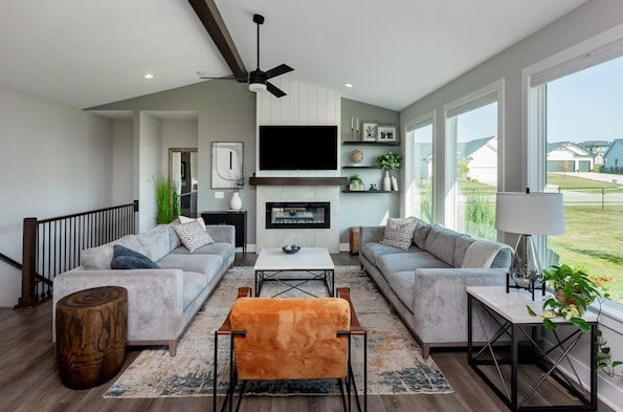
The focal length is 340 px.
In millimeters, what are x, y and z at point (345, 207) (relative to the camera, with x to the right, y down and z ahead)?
(667, 19, 6756)

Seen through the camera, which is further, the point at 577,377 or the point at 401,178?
the point at 401,178

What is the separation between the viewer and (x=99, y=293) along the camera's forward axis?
2.51 m

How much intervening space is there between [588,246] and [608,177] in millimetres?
516

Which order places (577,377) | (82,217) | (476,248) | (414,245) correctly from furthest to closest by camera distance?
(82,217), (414,245), (476,248), (577,377)

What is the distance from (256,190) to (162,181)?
219 cm

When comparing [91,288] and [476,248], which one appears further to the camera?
[476,248]

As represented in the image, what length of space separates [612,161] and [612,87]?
50 centimetres

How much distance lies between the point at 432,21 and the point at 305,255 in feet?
9.42

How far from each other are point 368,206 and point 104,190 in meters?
5.38

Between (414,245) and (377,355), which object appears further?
(414,245)

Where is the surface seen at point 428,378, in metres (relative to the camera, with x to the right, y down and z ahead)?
(0.82, 1.20, 2.37)

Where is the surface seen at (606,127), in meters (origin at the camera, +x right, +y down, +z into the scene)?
(2.07, -0.55, 2.35)

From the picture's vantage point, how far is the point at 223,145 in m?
6.73

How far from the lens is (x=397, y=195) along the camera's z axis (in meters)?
6.80

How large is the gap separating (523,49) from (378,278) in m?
2.69

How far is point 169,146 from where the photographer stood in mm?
7524

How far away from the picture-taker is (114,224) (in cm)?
644

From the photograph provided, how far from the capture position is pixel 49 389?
7.54 feet

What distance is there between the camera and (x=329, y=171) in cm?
639

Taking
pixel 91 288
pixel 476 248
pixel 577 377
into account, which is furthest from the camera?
pixel 476 248

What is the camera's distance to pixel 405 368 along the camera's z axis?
250cm

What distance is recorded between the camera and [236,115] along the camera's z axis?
6702 mm
